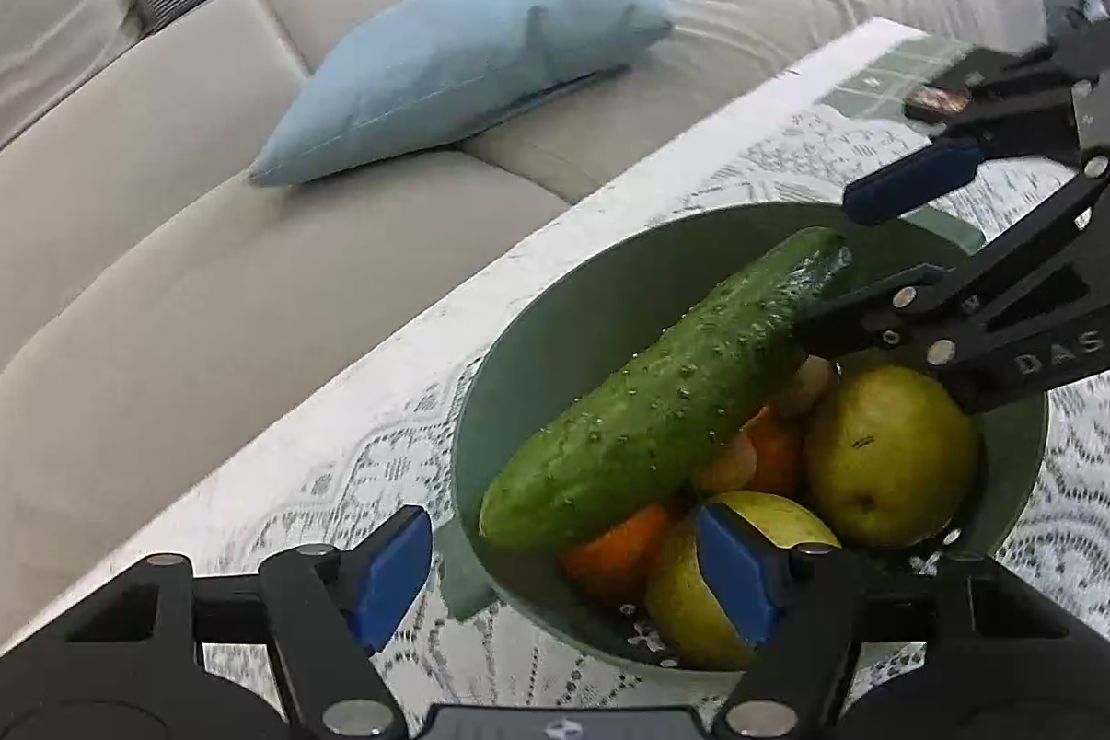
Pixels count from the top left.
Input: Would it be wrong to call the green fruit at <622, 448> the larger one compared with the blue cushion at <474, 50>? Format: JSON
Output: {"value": "yes"}
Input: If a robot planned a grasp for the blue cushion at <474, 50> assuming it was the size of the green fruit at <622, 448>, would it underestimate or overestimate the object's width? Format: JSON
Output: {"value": "underestimate"}
